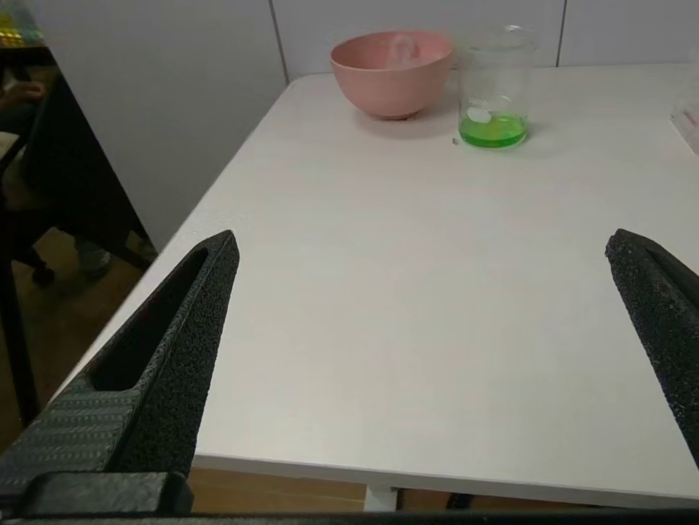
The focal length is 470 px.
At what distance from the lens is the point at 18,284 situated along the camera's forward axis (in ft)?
5.296

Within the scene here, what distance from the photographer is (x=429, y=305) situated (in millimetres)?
339

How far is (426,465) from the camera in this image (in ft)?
0.829

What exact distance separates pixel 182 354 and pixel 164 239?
111.0 centimetres

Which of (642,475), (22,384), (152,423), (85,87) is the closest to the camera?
(152,423)

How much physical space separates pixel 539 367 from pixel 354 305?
13.6 cm

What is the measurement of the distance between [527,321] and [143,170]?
2.911ft

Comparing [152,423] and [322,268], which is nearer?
[152,423]

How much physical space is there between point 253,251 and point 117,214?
0.932 metres

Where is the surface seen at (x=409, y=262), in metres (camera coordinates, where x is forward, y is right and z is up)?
(0.377, 0.049, 0.000)

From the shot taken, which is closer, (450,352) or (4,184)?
(450,352)

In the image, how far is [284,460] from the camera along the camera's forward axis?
10.61 inches

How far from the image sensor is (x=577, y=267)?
13.56 inches

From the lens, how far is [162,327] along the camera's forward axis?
94mm

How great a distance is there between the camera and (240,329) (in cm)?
35.0

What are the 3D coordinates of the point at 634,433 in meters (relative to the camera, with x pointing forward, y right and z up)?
(0.246, 0.157, -0.094)

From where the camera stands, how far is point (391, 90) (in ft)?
1.710

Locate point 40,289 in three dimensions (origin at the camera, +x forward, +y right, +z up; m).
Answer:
(1.570, -0.977, -0.086)

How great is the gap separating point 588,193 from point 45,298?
1.625m

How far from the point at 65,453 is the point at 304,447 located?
0.221 meters

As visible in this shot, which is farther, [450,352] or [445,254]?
[445,254]

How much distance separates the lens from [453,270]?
361 mm

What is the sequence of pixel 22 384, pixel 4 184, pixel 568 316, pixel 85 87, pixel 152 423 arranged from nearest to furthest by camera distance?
pixel 152 423 < pixel 568 316 < pixel 85 87 < pixel 4 184 < pixel 22 384
